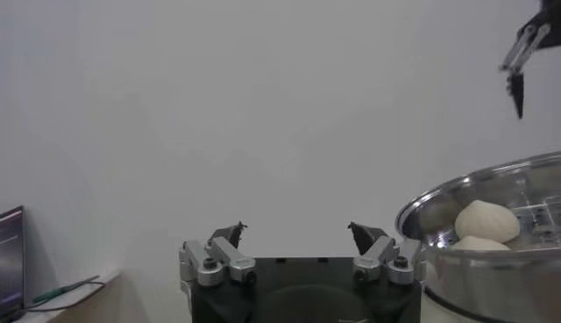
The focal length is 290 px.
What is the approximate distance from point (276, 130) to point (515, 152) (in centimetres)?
52.7

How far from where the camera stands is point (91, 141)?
2.251 feet

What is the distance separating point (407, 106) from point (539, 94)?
0.904 ft

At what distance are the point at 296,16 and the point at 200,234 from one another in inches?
21.80

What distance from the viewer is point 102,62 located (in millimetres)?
669

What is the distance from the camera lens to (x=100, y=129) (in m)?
0.683

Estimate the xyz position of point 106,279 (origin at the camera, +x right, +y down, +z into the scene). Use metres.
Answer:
(-0.395, 0.263, 0.643)

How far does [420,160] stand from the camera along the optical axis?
25.47 inches

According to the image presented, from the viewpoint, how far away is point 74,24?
2.170 feet

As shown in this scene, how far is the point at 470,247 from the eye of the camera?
313 mm

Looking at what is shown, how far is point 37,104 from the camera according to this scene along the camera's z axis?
26.82 inches

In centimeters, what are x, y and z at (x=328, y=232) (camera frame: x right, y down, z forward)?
(10.9, 16.3, 67.8)

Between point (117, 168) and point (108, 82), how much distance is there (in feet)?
0.667

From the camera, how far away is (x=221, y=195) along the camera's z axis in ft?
2.246

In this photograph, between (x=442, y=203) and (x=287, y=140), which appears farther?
(x=287, y=140)

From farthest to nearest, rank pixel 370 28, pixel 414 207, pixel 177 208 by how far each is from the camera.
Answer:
pixel 177 208 > pixel 370 28 > pixel 414 207

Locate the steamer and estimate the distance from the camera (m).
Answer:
(491,262), 0.244 m

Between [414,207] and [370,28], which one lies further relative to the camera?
[370,28]
